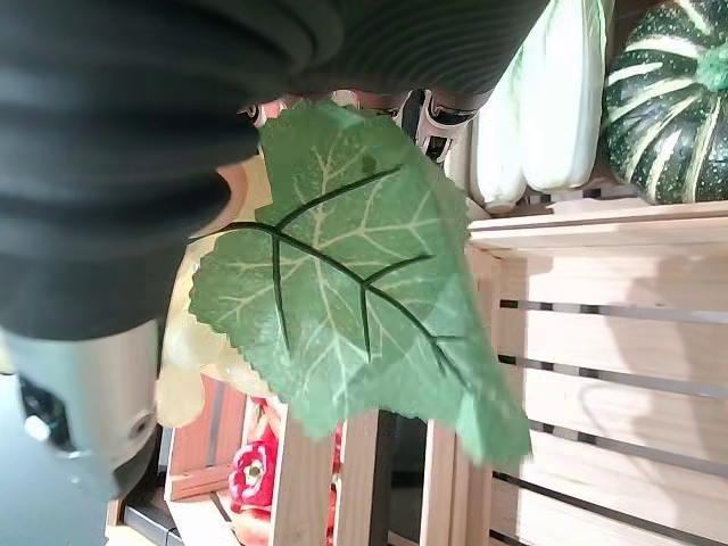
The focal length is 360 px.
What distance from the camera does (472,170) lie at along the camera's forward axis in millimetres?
429

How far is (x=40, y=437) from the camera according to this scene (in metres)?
0.063

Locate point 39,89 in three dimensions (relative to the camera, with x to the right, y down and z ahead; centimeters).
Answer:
(-3.4, -2.3, 4.0)

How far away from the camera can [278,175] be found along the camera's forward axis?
0.365 feet

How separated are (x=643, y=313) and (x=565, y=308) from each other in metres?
0.073

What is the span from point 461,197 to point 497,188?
32.9cm

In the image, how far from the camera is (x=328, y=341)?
0.125 meters

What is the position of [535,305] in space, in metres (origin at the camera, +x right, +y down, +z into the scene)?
(0.241, 0.017, 0.463)

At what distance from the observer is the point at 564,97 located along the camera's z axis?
356 millimetres

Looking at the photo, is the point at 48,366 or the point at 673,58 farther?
the point at 673,58

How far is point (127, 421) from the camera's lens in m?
0.070

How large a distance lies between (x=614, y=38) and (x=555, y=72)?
63mm

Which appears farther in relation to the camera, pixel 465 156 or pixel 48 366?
pixel 465 156

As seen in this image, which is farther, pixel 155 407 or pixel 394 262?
pixel 394 262

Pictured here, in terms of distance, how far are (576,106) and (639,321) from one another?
9.20 inches

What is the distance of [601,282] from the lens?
1.375 ft

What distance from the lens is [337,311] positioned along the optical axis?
119 millimetres
